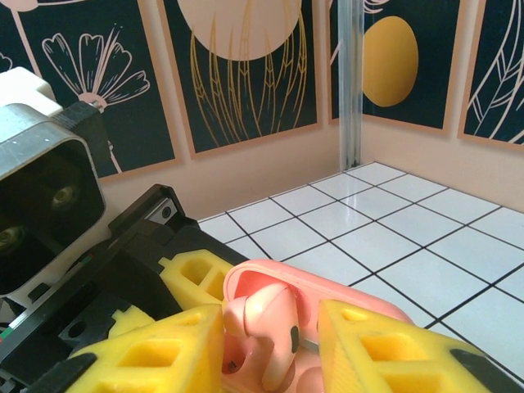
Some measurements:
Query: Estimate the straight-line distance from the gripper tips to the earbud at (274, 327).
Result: 0.004 meters
